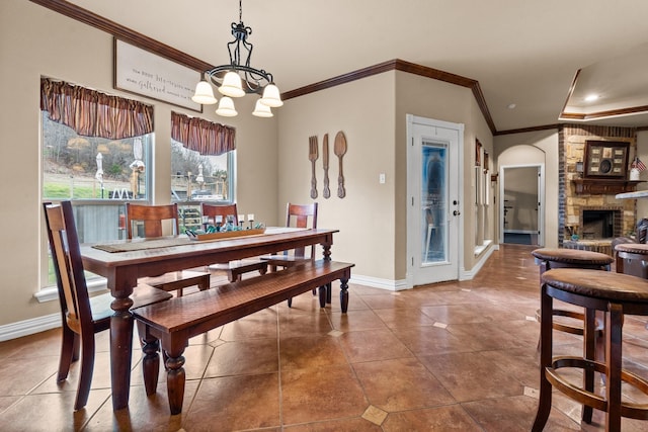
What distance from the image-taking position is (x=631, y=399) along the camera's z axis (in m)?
1.62

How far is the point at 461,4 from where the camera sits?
2574 mm

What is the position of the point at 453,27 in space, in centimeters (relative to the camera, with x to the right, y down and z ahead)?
(122, -178, 292)

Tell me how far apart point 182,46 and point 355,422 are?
367 centimetres

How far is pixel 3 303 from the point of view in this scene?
2.31 metres

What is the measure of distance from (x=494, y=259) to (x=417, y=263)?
2.87 m

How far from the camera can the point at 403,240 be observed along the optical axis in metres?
3.72

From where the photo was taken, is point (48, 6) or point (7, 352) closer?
point (7, 352)

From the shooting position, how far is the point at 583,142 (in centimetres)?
639

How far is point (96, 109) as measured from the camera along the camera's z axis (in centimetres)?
281

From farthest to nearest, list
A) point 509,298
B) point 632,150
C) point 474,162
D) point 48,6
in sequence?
point 632,150, point 474,162, point 509,298, point 48,6

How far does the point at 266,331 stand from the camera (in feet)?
8.10

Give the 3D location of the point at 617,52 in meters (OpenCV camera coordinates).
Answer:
(3.24, -1.81, 3.40)

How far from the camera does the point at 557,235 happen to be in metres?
6.49

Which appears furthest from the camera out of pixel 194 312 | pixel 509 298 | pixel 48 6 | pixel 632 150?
pixel 632 150

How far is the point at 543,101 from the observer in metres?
5.07

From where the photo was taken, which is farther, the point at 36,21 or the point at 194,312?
the point at 36,21

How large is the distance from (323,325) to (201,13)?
289cm

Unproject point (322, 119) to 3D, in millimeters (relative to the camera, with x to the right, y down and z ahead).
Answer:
(-21, -1313, 4207)

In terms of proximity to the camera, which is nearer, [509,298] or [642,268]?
[642,268]

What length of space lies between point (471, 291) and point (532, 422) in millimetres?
2322

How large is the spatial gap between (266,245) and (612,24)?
3750mm

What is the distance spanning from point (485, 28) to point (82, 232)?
423 centimetres
